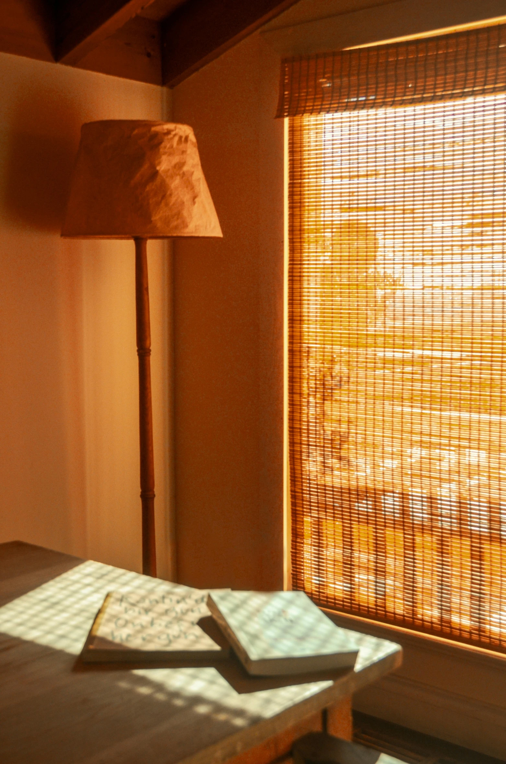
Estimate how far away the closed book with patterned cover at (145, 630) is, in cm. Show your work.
Edge pixels: (80, 652), (226, 652)
Physical size ≈ 23.8 cm
Size in pixels = 226 − 80 = 146 px
Focal length ≈ 730 px
Depth = focal length × physical size ÷ size in pixels = 730 × 23.8 ÷ 146 = 119.0 cm
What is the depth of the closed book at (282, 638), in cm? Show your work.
Edge pixels: (209, 594), (356, 660)
Physical size ≈ 25.2 cm
Size in pixels = √((356 − 209)² + (660 − 594)²) = 161 px
Depth = focal length × physical size ÷ size in pixels = 730 × 25.2 ÷ 161 = 114.3 cm
